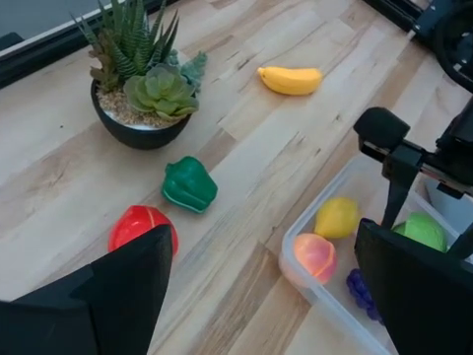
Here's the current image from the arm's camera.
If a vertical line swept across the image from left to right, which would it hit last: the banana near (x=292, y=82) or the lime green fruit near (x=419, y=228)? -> the lime green fruit
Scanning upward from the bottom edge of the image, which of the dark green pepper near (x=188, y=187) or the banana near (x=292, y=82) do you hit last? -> the banana
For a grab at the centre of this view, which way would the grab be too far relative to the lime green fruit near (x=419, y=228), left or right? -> left
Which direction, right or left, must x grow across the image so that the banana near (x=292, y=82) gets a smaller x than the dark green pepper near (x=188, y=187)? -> left
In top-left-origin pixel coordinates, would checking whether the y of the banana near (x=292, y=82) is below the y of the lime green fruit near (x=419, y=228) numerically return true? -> yes
